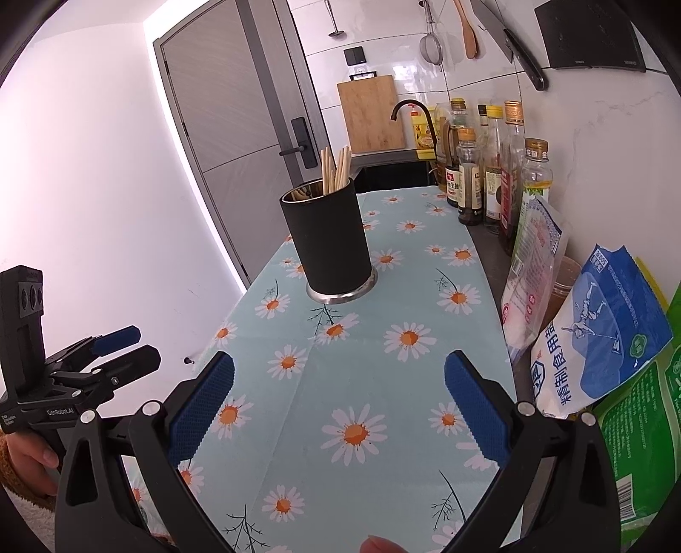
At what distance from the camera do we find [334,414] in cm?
24.8

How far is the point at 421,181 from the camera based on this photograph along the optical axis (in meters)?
1.07

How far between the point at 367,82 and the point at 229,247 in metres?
1.39

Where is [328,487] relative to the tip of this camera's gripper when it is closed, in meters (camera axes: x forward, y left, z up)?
(0.054, 0.010, -0.149)

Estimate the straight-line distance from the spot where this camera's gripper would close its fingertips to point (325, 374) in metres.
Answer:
0.18

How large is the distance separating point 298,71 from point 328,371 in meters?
1.29

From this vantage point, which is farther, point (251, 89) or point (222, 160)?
point (222, 160)

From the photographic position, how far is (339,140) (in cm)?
113.6

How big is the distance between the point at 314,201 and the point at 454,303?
0.23m

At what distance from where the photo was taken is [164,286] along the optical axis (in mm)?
1301

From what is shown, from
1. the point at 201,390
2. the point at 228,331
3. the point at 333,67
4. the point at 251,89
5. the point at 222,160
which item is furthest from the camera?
the point at 222,160

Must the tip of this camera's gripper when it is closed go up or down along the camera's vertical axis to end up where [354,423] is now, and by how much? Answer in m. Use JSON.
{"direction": "down", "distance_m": 0.104}

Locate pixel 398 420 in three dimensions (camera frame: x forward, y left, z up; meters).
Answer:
(0.225, -0.059, -0.135)

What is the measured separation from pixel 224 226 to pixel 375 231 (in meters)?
1.40

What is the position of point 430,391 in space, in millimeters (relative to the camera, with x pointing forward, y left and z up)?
(241, -96, -112)

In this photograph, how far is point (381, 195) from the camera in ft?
2.42

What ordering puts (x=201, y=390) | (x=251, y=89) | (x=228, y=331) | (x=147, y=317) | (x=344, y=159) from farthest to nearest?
(x=147, y=317)
(x=251, y=89)
(x=228, y=331)
(x=344, y=159)
(x=201, y=390)

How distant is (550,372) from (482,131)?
1.450 ft

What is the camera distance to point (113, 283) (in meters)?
0.97

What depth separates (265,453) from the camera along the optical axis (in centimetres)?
22.2

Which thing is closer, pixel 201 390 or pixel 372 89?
pixel 201 390

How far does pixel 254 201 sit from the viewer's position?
4.842 feet

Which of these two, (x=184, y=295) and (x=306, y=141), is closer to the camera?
(x=306, y=141)

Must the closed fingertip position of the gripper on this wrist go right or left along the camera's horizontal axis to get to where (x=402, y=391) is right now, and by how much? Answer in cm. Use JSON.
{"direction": "right", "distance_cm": 6.5}

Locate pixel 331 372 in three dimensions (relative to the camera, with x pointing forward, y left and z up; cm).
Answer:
(29.4, 0.8, -10.6)

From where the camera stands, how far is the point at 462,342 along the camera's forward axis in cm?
27.8

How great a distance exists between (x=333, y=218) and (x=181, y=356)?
1.53 meters
